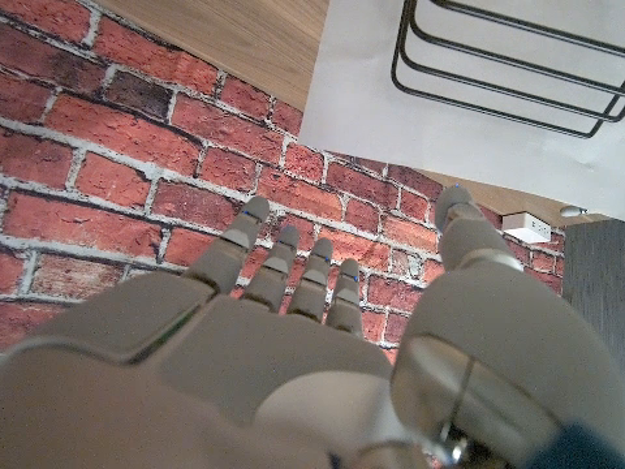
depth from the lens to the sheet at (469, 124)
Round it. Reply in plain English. About 20 centimeters.
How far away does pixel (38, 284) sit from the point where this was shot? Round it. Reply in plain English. Looks like 44 centimeters.
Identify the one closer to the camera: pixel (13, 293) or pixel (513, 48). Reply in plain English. Pixel (513, 48), I think.
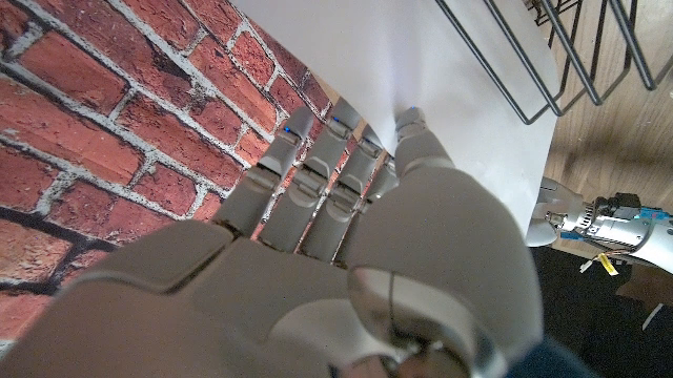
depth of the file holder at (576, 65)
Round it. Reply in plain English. About 14 centimeters.
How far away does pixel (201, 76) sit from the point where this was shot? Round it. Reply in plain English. Looks like 40 centimeters.
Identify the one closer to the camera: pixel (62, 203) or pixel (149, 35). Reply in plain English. Pixel (62, 203), I think.
